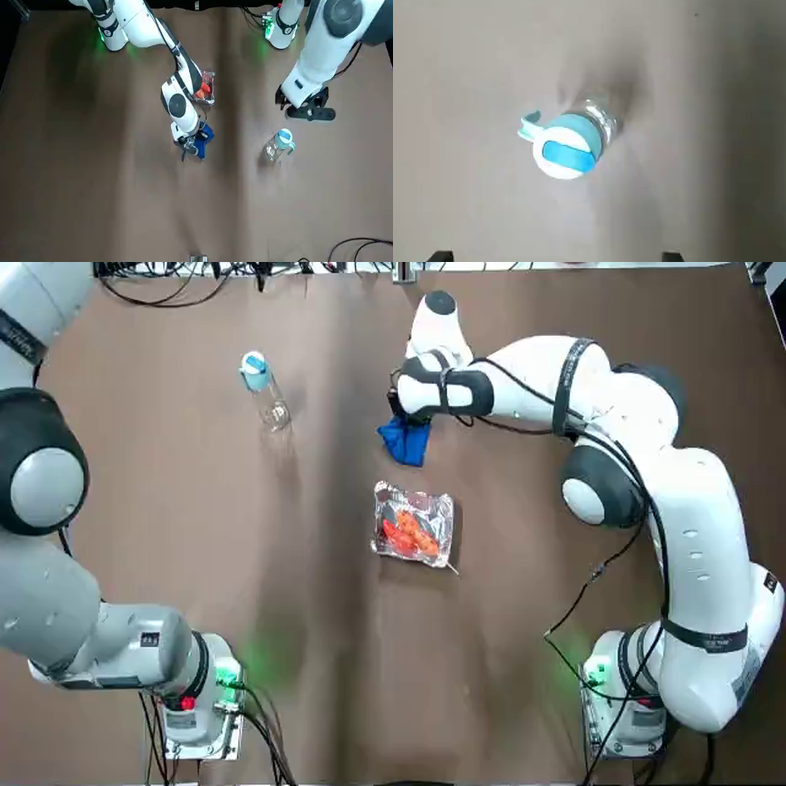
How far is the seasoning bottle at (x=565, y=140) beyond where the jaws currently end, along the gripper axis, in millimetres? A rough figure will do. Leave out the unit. 201
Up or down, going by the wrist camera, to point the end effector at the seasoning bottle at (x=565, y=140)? up
